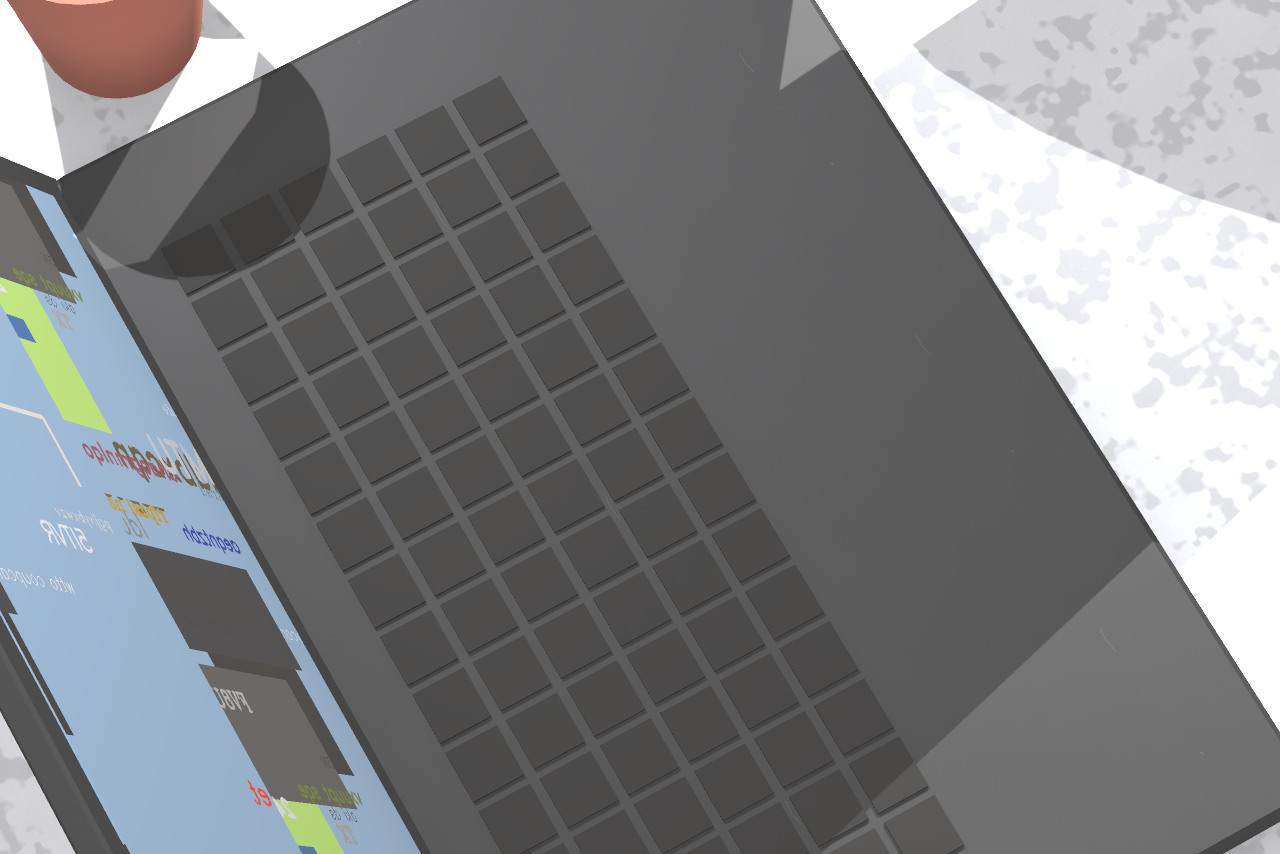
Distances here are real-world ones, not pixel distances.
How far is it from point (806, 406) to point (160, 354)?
0.604ft

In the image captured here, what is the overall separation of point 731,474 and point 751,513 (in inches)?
0.50

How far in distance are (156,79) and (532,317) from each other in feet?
0.440

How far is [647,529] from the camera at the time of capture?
1178 millimetres

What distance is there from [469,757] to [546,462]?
88mm

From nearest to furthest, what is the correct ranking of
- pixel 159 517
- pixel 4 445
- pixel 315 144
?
pixel 4 445 < pixel 159 517 < pixel 315 144

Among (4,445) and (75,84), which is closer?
(4,445)

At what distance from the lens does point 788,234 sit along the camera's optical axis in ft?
3.968

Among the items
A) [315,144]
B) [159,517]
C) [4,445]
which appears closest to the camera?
[4,445]

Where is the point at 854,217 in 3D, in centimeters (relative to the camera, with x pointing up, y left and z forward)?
(6.0, -6.2, 121.1)

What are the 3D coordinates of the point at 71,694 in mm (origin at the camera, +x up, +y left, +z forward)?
(-63, 134, 989)

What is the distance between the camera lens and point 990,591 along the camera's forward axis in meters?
1.174

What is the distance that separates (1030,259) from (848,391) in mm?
72

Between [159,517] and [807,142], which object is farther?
[807,142]

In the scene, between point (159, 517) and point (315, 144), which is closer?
point (159, 517)

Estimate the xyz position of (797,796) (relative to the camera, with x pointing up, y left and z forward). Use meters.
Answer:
(-0.101, -0.043, 1.152)

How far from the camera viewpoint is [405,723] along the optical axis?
1.160 m

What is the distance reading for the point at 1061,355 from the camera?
1.210 meters

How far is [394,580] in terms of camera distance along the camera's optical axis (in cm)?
117.3

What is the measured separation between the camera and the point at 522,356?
1.197m

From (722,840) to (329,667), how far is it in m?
0.119

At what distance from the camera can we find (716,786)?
115.3 centimetres

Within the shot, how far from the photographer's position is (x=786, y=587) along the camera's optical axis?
46.17 inches
